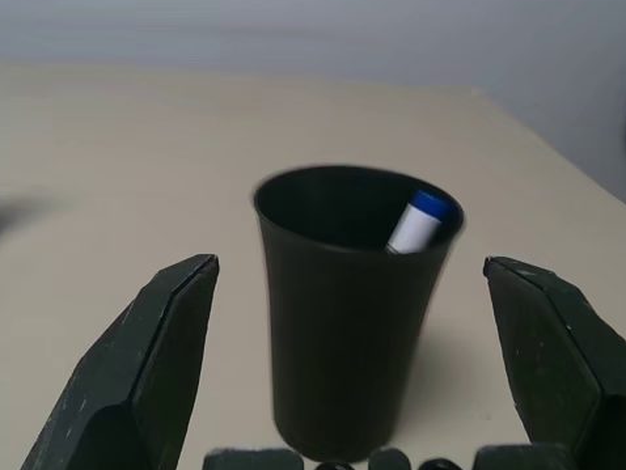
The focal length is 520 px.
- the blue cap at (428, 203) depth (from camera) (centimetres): 22
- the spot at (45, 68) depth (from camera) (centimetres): 94
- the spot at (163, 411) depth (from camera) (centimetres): 9
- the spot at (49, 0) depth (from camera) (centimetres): 124
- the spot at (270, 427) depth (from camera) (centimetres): 25
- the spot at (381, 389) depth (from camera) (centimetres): 22
